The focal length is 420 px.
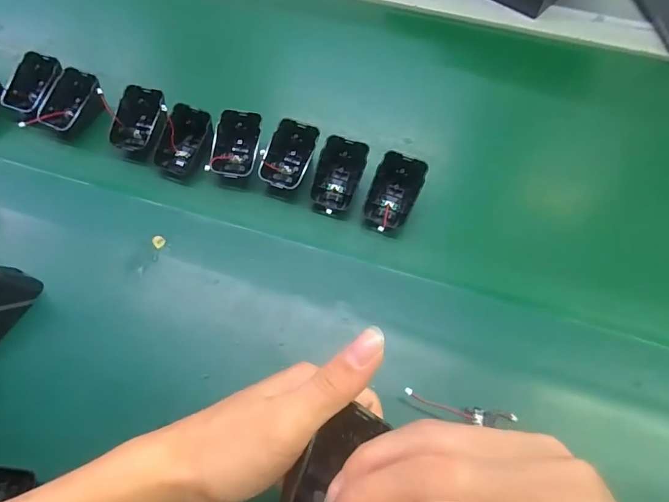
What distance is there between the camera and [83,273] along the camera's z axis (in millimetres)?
365

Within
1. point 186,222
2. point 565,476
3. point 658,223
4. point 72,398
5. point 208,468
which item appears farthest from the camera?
point 658,223

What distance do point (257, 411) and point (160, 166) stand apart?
12.54 inches

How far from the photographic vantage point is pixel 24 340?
33.8cm

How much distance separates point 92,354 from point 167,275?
8.8cm

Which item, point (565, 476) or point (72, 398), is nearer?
point (565, 476)

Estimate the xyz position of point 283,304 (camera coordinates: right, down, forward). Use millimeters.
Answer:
(-46, 46, 366)

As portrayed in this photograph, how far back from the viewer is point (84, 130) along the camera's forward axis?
17.70 inches

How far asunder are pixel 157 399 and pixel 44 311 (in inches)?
5.13

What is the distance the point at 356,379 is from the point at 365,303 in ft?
0.598

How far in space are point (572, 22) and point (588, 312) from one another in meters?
1.312

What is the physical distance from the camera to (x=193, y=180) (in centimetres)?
42.6

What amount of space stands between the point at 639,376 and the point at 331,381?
29.0 cm

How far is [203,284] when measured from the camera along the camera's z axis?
367 millimetres

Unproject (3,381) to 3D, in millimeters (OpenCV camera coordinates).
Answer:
(-265, 104, 321)

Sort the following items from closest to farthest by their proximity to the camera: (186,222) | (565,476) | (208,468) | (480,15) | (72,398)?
(565,476) → (208,468) → (72,398) → (186,222) → (480,15)

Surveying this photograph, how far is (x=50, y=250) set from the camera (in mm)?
379

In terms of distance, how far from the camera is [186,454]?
185 mm

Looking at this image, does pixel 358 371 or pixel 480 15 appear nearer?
pixel 358 371

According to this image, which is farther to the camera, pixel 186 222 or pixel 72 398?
pixel 186 222

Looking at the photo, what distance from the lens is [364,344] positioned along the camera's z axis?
19.6 cm

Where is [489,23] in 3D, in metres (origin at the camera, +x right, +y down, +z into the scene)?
(0.215, -0.319, 0.613)

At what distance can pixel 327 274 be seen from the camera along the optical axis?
38.4 cm
